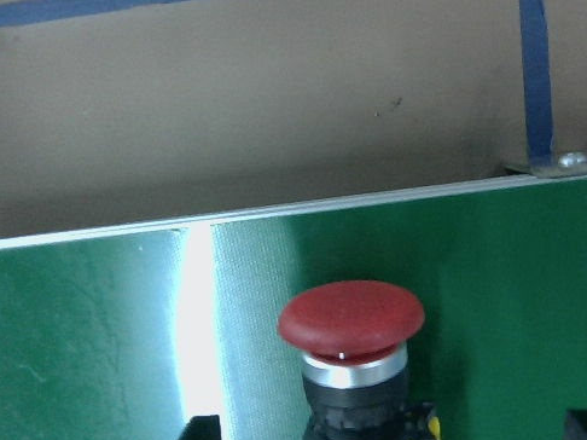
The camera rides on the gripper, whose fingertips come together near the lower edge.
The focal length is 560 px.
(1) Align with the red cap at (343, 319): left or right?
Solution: left
